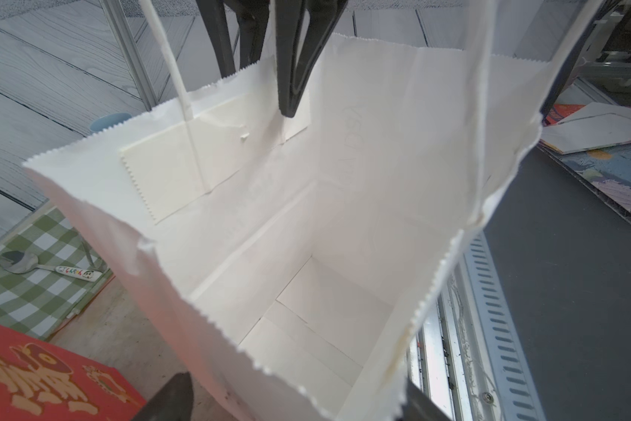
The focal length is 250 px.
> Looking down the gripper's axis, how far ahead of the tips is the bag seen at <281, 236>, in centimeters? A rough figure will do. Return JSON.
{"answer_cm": 17}
